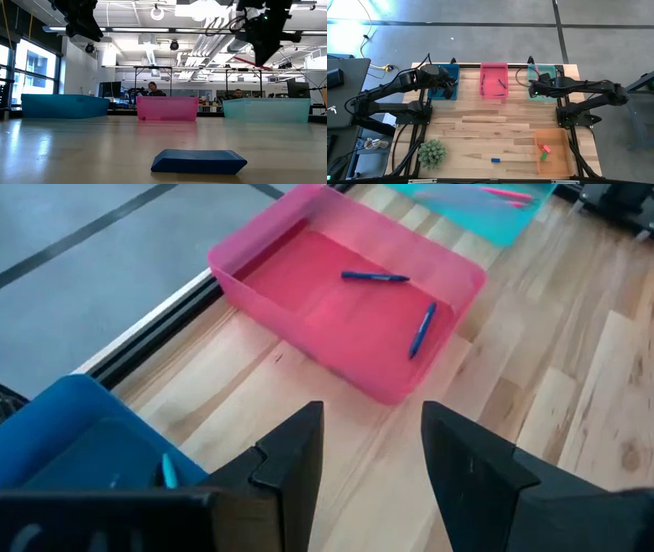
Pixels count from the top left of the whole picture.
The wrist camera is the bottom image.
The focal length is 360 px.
The pink bin at pixel (268, 250) closer than 200 millimetres to the fingertips?
Options: Yes | No
-> No
i need the depth for the dark blue bin at pixel (86, 438)
Options: 154 millimetres | 325 millimetres
-> 325 millimetres
the move, not forward, that aims the claw at the dark blue bin at pixel (86, 438)?
Options: right 250 millimetres; up 126 millimetres | right 250 millimetres; down 126 millimetres | left 250 millimetres; down 126 millimetres | left 250 millimetres; up 126 millimetres
-> left 250 millimetres; down 126 millimetres
